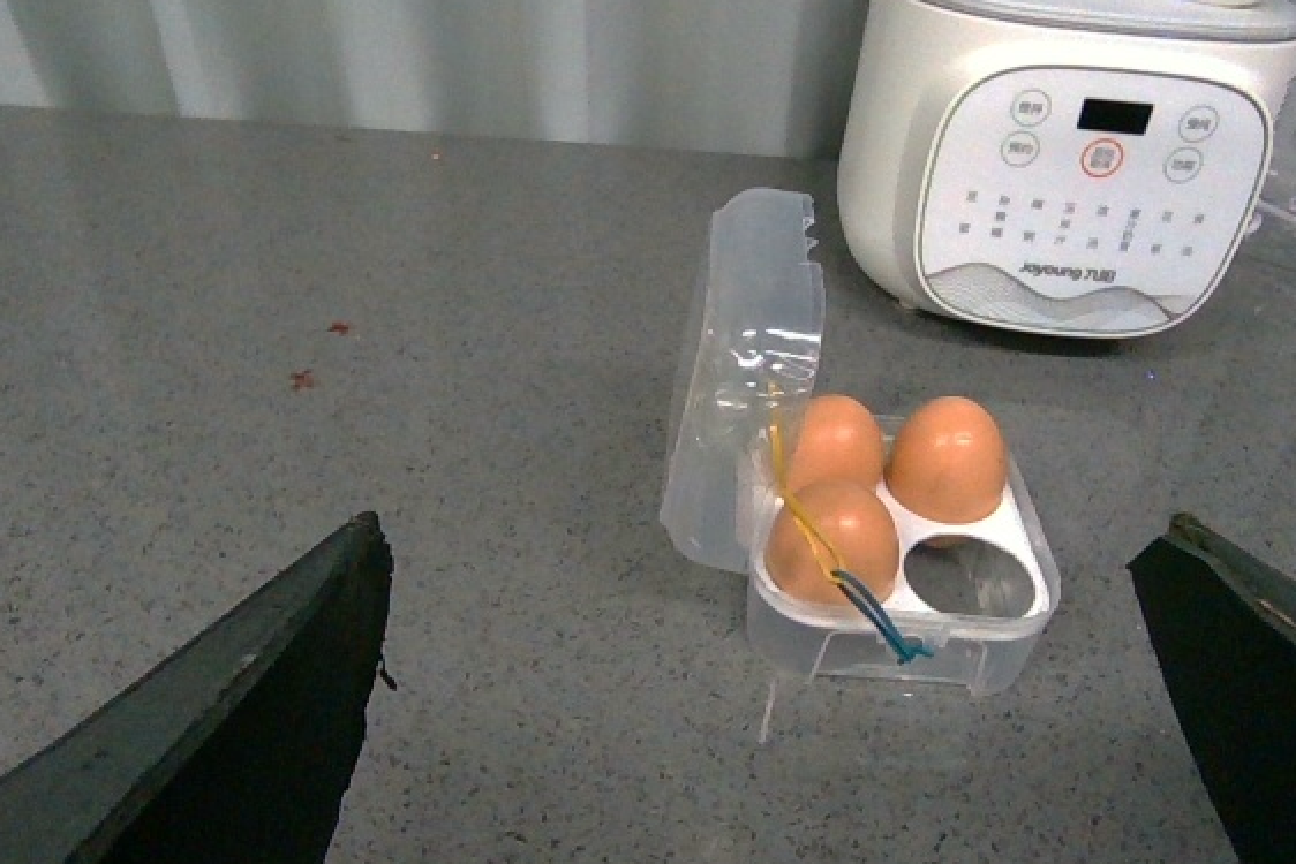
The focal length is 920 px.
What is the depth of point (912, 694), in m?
0.296
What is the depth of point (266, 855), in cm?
7.6
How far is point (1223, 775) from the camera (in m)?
0.087
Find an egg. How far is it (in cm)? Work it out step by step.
Pixel: (946, 466)
Opposite edges: (895, 440), (1006, 478)
Apparent span = sqrt((1006 - 895)**2 + (478 - 440)**2) = 117 px
Real span ~ 4.0 cm
Depth = focal length * real span / apparent span = 920 * 4.0 / 117 = 31.5 cm
